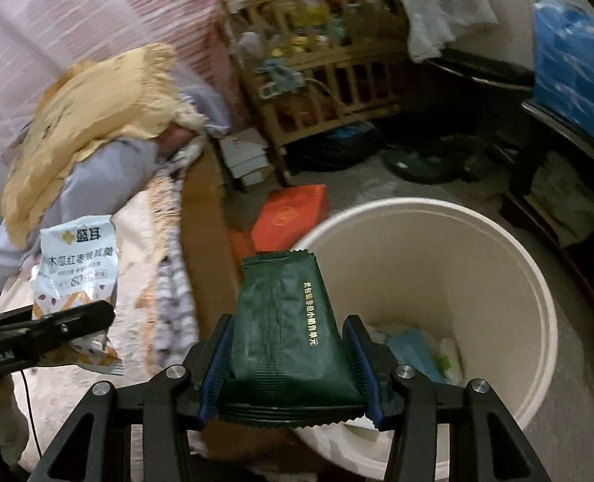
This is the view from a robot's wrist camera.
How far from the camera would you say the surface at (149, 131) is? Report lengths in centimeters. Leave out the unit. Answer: 40.9
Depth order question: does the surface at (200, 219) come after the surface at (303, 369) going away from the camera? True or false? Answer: true
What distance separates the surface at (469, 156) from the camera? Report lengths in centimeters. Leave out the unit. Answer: 91.6
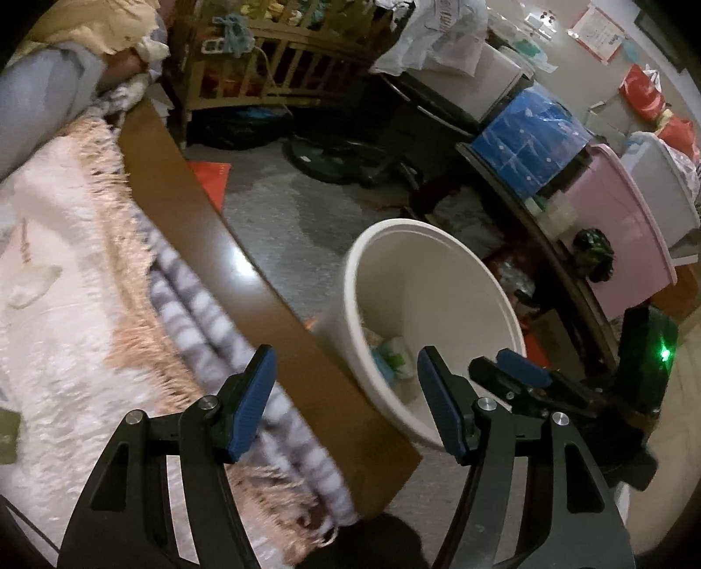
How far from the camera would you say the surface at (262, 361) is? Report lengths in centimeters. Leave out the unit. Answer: 10.2
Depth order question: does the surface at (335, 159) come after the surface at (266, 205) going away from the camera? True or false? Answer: true
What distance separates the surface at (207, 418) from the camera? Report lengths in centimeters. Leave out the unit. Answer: 6.6
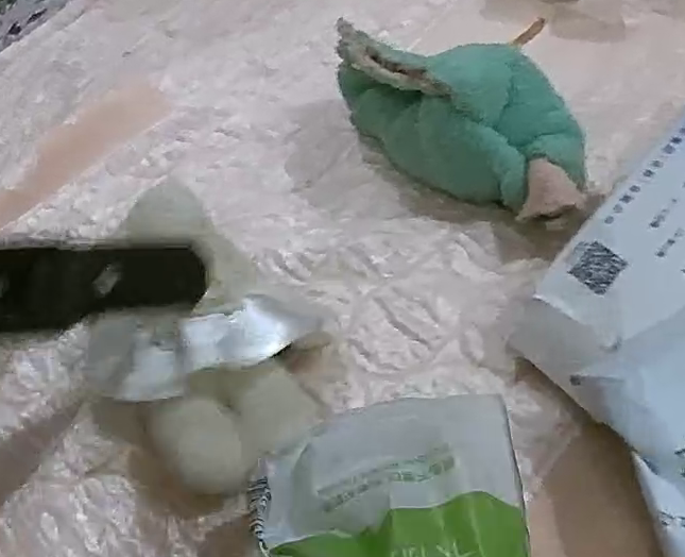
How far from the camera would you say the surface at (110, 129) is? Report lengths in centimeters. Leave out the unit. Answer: 36.9
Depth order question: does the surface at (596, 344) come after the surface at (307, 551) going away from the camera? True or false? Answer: true
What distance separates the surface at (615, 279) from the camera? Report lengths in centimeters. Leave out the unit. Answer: 15.9
